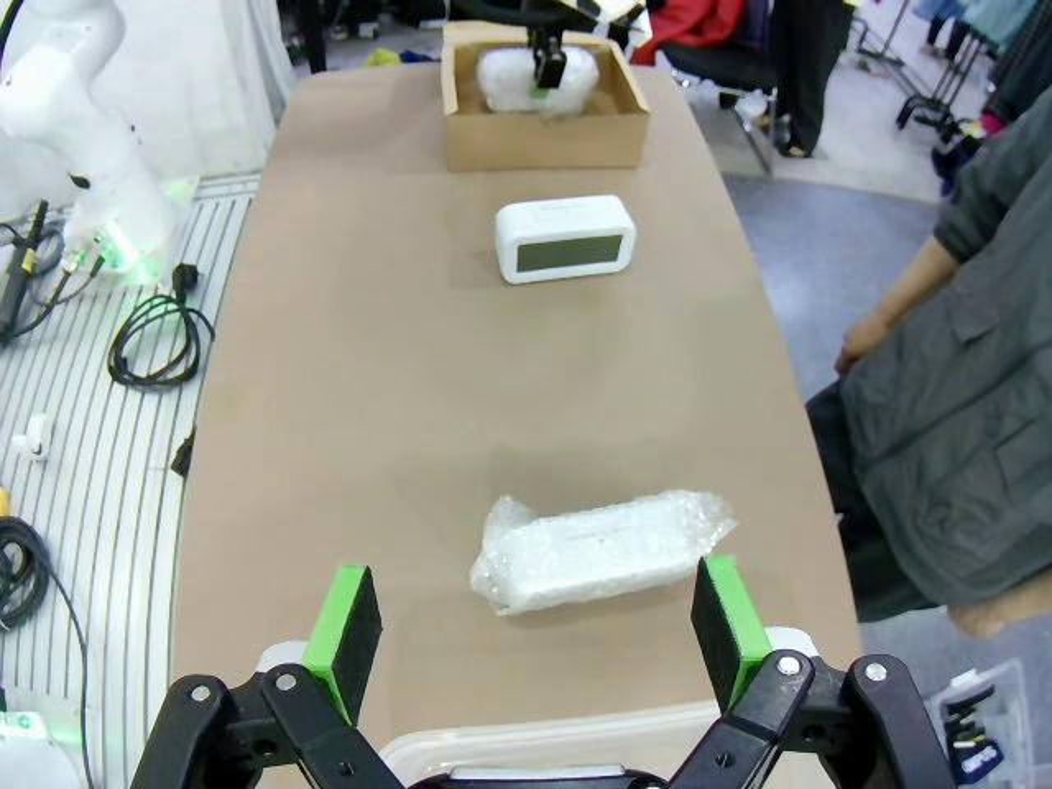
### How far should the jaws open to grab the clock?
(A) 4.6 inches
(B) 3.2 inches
B

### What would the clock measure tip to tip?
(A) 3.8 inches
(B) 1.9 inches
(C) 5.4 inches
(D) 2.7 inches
C

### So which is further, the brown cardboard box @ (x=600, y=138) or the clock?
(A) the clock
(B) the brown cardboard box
B

